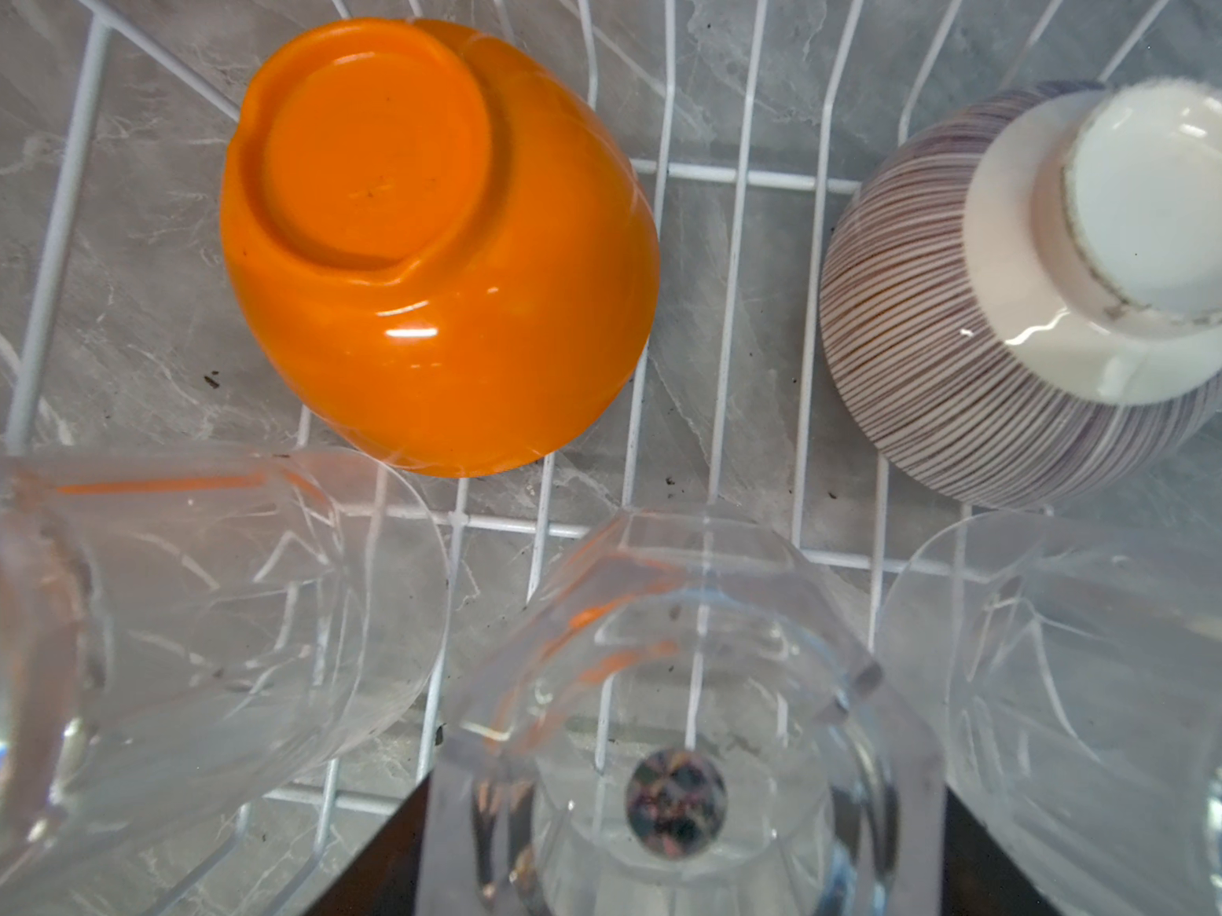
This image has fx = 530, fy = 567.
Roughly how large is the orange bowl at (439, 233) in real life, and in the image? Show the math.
Physical size ≈ 9.5 cm
Opposite edges: (288, 382), (575, 96)
Size in the image = √((575 − 288)² + (382 − 96)²) = 405 px
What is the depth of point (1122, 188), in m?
0.106
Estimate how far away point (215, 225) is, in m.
0.194
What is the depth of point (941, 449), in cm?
13.8
